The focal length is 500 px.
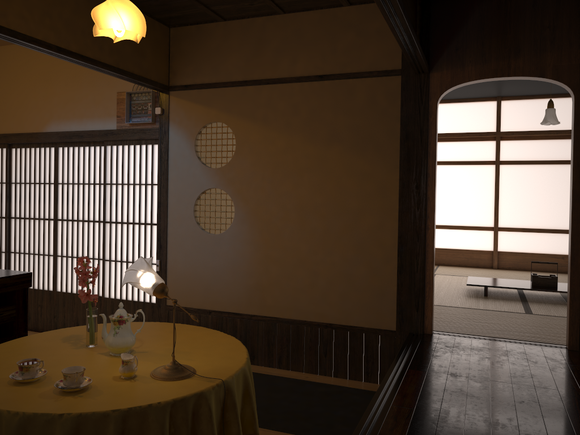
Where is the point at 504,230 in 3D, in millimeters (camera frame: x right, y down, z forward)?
(3223, 410, 7549)

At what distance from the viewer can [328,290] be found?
415 centimetres

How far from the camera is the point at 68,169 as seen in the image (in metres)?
5.21

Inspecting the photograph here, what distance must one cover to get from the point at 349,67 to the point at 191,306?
8.33 feet

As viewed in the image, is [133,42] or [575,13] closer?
[575,13]

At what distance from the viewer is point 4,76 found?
215 inches

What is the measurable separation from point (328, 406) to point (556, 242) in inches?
371

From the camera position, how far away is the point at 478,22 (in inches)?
146

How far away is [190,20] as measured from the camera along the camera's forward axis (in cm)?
452

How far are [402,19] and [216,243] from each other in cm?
261

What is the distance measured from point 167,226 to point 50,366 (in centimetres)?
250

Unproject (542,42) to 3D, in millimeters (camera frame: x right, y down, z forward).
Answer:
(1796, -1138, 3566)

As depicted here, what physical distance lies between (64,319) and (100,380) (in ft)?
11.6

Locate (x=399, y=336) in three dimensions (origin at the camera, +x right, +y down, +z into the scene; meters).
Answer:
(0.86, 1.04, 3.93)

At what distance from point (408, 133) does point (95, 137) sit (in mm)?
3064

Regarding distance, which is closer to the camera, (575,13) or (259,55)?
(575,13)

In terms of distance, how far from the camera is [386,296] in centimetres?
398

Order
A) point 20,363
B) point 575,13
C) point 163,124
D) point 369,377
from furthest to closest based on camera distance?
point 163,124 > point 369,377 > point 575,13 > point 20,363

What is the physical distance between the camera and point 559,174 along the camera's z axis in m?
11.1

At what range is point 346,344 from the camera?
4086mm

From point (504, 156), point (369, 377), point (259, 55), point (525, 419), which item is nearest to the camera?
point (525, 419)

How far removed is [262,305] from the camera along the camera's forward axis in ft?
14.3

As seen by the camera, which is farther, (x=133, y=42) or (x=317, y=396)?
(x=133, y=42)
